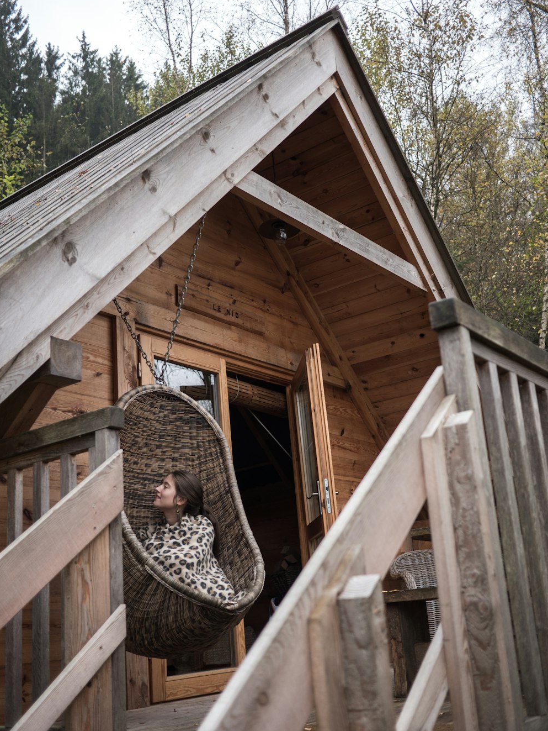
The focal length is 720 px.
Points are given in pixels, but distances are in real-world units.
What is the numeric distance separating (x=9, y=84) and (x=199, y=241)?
14.1 meters

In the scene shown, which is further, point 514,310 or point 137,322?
point 514,310

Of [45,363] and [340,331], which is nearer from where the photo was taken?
[45,363]

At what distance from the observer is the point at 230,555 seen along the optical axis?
3.31 metres

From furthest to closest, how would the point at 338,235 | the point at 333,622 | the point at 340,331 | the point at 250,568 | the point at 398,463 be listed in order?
the point at 340,331
the point at 338,235
the point at 250,568
the point at 398,463
the point at 333,622

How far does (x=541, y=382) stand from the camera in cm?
206

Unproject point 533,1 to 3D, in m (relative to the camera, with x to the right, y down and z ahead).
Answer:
(4.75, -6.64, 13.11)

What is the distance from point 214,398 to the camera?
4.57 m

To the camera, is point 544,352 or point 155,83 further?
point 155,83

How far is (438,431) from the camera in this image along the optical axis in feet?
5.04

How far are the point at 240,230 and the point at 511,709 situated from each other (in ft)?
13.9

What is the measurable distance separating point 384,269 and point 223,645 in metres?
2.44

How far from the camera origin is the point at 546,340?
41.0ft

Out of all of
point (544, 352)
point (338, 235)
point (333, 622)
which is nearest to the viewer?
point (333, 622)

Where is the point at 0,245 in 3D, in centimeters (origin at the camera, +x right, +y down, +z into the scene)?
(-91, -40, 239)

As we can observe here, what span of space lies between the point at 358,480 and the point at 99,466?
12.8ft

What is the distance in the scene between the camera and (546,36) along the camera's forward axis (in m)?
13.3

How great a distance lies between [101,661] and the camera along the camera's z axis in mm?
2184

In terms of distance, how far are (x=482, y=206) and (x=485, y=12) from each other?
12.2 ft

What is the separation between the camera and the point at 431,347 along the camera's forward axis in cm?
555

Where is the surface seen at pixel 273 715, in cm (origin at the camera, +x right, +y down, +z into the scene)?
(0, 50, 102)

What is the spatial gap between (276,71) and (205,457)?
194cm

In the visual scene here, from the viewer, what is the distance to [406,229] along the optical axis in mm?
4696
